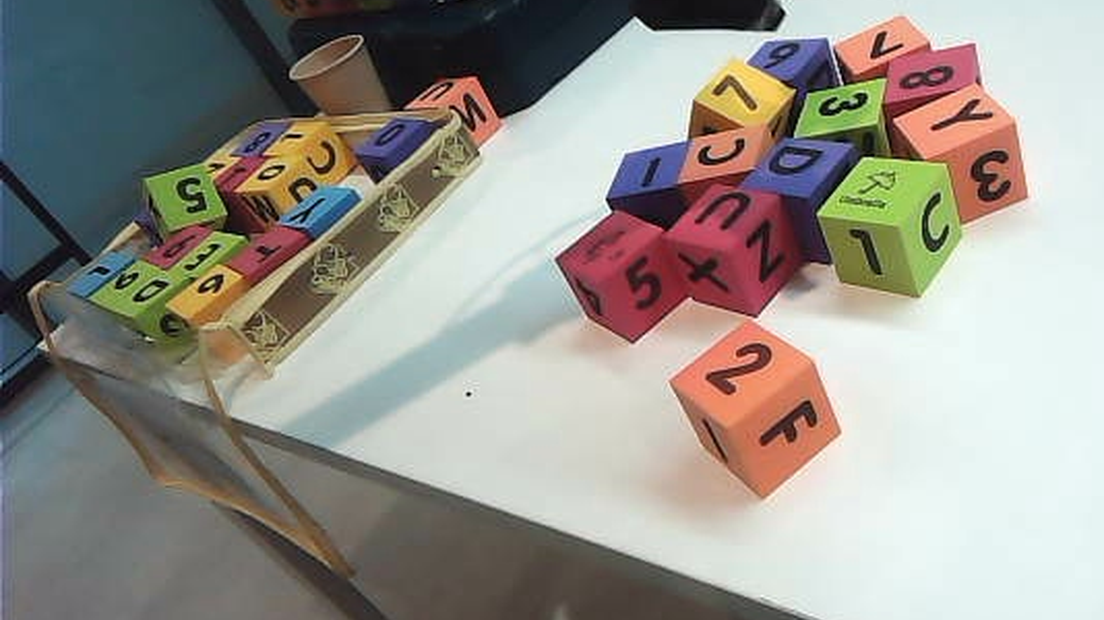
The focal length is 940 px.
Is the lime-green block at (890, 222) under 2 inches across?
[1] Yes [2] No
[2]
which way does the cube at (751, 395) move in the image to get to the orange block at (865, 54), up or down?
[1] down [2] up
[2]
To reach where the cube at (751, 395) sits, must the orange block at (865, 54) move closer to the camera or farther from the camera?
[1] farther [2] closer
[2]
